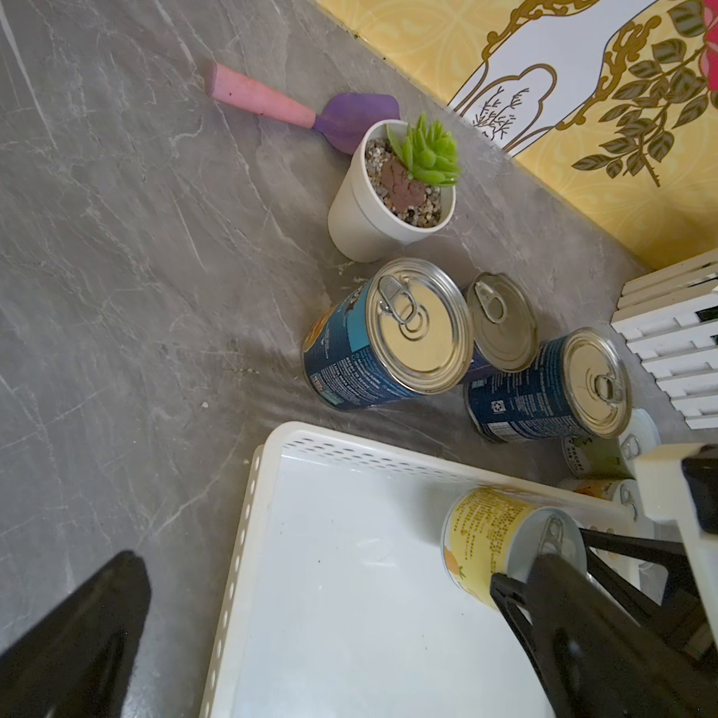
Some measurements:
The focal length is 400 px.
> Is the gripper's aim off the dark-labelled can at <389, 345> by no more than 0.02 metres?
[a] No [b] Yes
[a] No
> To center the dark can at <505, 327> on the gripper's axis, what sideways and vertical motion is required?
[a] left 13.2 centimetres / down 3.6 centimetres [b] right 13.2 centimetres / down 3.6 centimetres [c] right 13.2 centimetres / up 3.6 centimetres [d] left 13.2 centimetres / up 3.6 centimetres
[b] right 13.2 centimetres / down 3.6 centimetres
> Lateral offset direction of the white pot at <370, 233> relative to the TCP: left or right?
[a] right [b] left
[a] right
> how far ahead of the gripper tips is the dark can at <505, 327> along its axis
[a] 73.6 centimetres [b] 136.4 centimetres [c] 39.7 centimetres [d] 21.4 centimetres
[d] 21.4 centimetres
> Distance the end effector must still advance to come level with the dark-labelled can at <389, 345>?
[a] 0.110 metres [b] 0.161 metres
[b] 0.161 metres
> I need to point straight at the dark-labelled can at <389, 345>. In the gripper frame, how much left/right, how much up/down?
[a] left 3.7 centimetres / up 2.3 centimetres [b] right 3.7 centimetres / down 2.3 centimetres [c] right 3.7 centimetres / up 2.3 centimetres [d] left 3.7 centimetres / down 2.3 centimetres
[b] right 3.7 centimetres / down 2.3 centimetres
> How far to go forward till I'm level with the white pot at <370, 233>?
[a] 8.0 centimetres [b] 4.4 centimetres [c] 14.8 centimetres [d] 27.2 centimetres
[d] 27.2 centimetres
